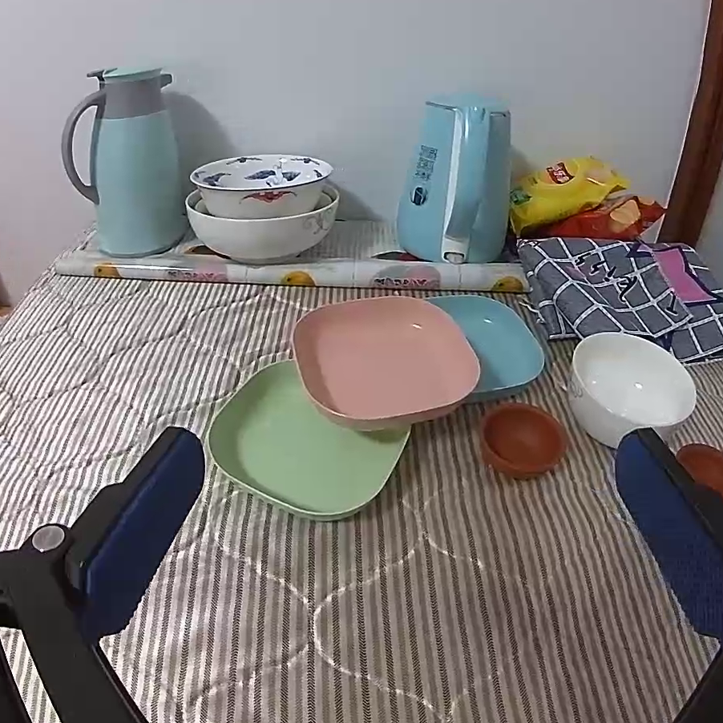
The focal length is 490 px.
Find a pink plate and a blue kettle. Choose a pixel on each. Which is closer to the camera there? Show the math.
Pink plate: pixel (384, 360), depth ~ 41.9 cm
Blue kettle: pixel (460, 178), depth ~ 51.0 cm
Compare the depths: 41.9 < 51.0
Closer to the camera: pink plate
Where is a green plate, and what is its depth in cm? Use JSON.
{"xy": [304, 444], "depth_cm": 37.1}
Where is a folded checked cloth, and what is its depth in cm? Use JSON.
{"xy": [632, 290], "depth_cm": 55.1}
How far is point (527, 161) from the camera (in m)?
0.724
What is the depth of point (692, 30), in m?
0.623
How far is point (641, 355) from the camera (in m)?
0.438
